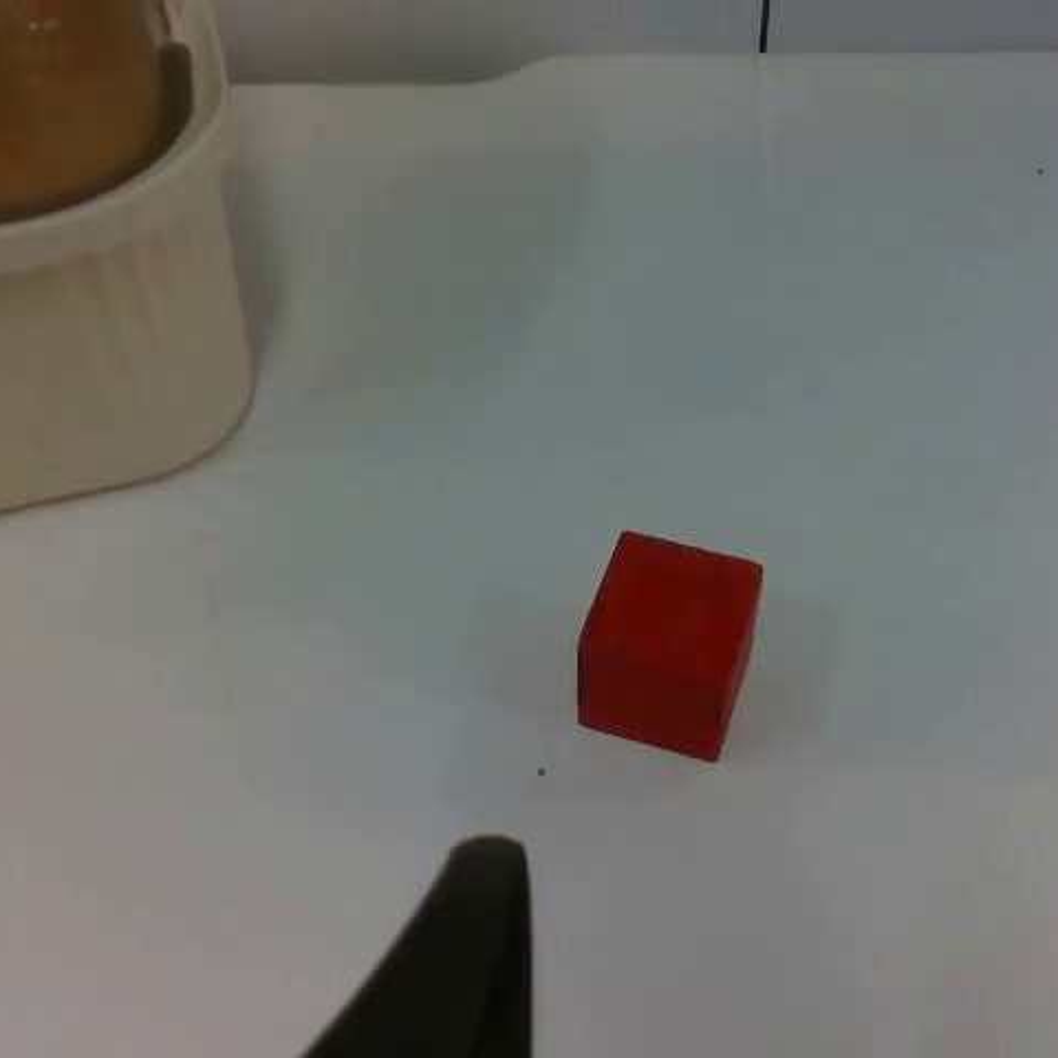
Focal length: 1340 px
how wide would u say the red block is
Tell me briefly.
Best guess: 5.2 cm.
